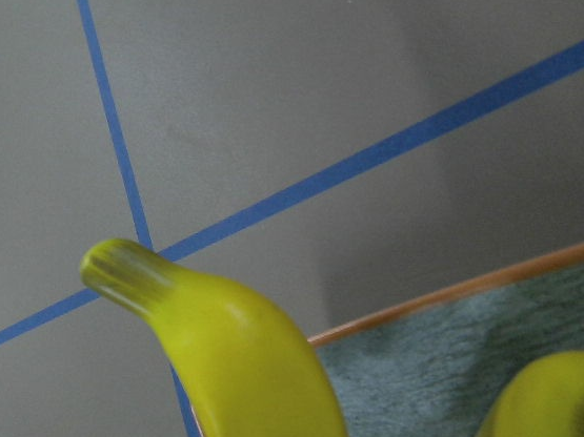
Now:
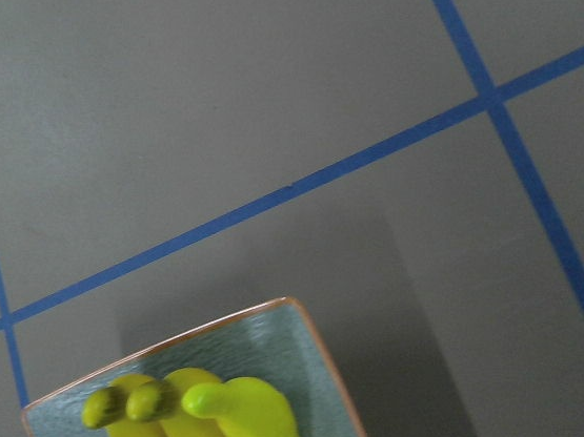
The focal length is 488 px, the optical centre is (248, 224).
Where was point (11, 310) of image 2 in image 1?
[156, 249]
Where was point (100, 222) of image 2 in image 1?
[283, 112]
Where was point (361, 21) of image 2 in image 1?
out of view
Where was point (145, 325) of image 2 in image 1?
[365, 266]
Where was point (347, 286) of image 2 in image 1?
out of view
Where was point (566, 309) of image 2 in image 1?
out of view
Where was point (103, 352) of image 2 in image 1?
[294, 308]
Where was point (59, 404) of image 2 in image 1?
hidden
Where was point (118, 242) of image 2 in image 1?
[314, 139]
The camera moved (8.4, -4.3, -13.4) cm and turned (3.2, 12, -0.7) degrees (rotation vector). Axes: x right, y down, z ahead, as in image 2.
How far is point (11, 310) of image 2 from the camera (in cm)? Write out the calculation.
In image 1: (156, 249)
Lens distortion: small
With the camera's turn undone = (156, 249) rotated by (-3.2, -12, 0.7) degrees = (43, 277)
Disparity in y = 277 − 310 = -33 px
Pixels from centre = 277 − 224 = 53 px
Depth = (focal length × move down − pixels from centre × move ahead) ÷ disparity = (488 × (-4.3) − 53 × (-13.4)) ÷ (-33) = (-2098.4 − (-710.2)) ÷ (-33) = -1388.2 ÷ (-33) = 42.1 cm
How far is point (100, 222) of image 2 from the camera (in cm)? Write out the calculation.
In image 1: (283, 112)
Lens distortion: small
With the camera's turn undone = (283, 112) rotated by (-3.2, -12, 0.7) degrees = (182, 140)
Disparity in x = 182 − 100 = 82 px
Pixels from centre = 182 − 248 = -66 px
Depth = (focal length × move right − pixels from centre × move ahead) ÷ disparity = (488 × 8.4 − (-66) × (-13.4)) ÷ 82 = (4099.2 − 884.4) ÷ 82 = 3214.8 ÷ 82 = 39.2 cm
